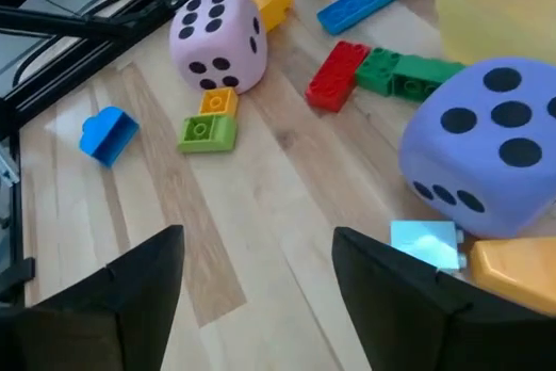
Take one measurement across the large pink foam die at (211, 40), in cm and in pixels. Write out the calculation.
Actual size ≈ 9.8 cm
Edges: (169, 40), (266, 40)
Size in pixels = 266 − 169 = 97 px
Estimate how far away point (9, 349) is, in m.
0.036
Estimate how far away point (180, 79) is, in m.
0.428
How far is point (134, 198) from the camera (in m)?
0.372
